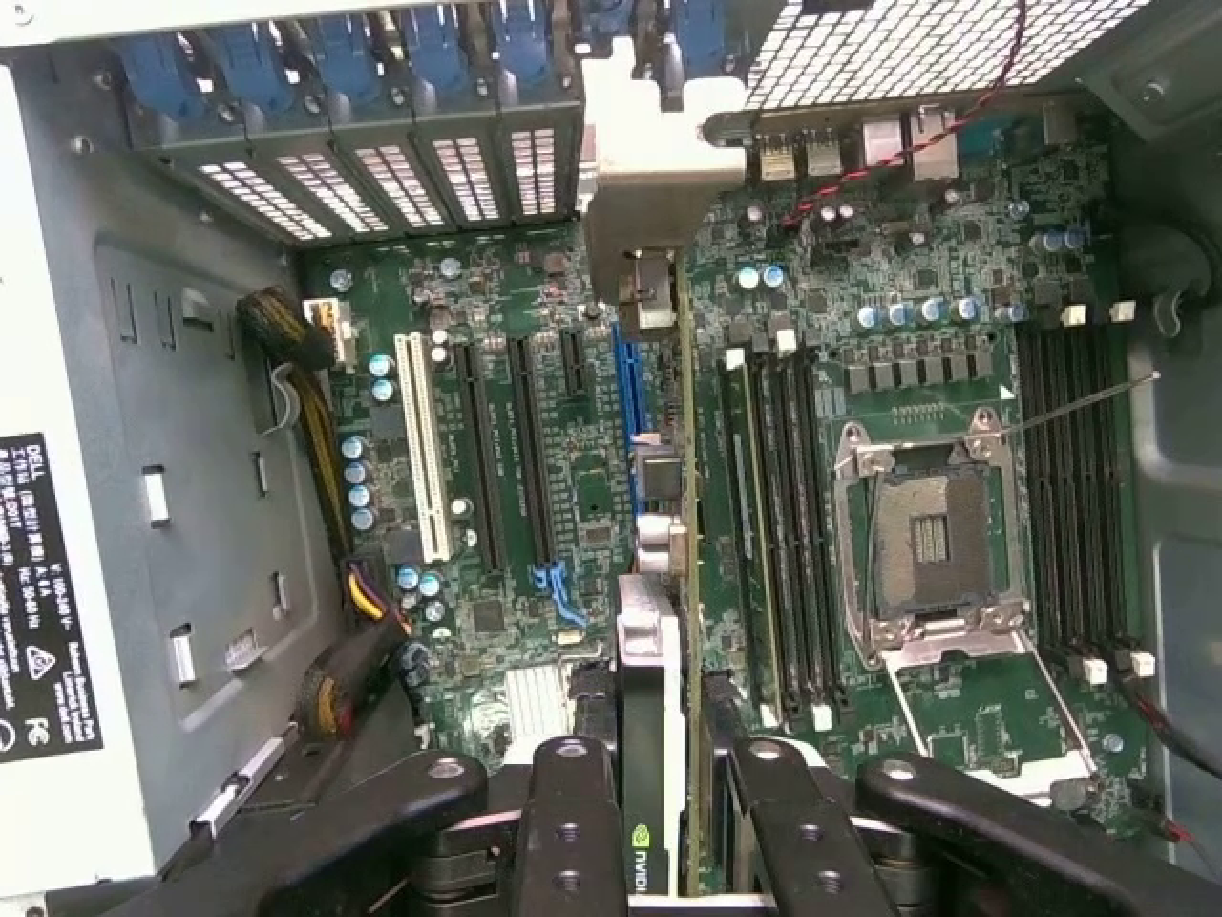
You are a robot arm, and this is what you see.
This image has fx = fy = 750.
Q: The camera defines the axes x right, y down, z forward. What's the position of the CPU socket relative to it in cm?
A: (13.0, 1.6, 30.6)
